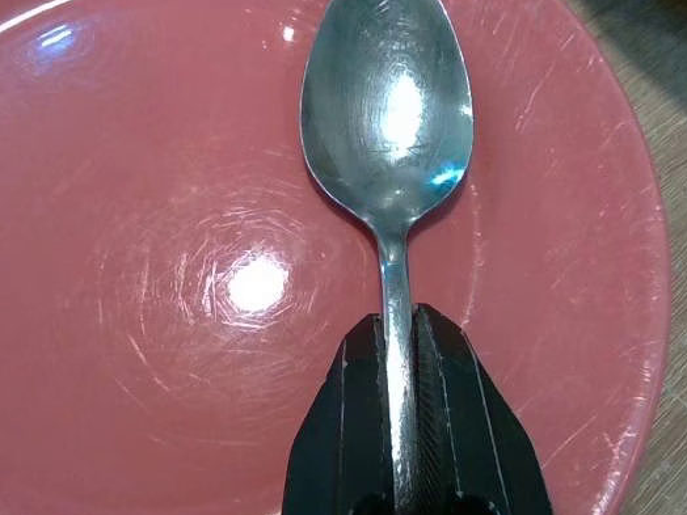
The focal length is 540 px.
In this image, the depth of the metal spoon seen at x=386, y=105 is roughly 11.3 centimetres.
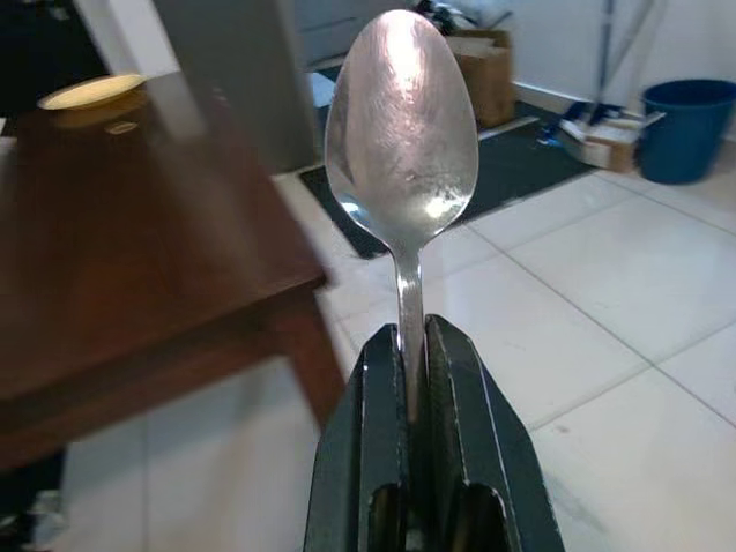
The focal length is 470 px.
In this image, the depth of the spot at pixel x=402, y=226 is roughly 12.0 centimetres.
